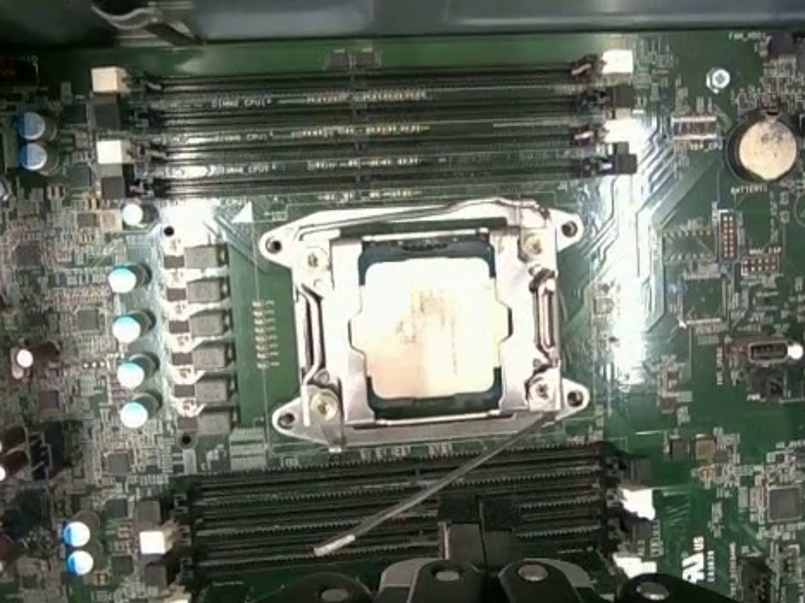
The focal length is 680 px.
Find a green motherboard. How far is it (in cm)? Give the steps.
Pixel: (49, 173)
Endpoints: (355, 42), (377, 574)
Span in the image = sqrt((377 - 355)^2 + (574 - 42)^2) = 532 px
Physical span ≈ 17.4 cm
Distance from the camera = focal length * physical span / span in the image = 680 * 17.4 / 532 = 22.2 cm
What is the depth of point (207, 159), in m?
0.212
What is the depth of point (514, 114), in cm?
22.0
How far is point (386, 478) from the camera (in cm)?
22.5
